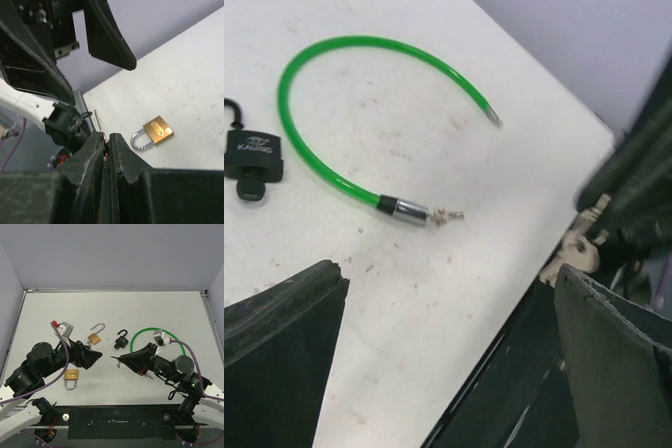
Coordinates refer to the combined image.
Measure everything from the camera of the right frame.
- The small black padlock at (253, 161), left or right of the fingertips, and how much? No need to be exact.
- left 8 inches
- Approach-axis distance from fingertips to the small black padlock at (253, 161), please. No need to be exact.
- 9 inches
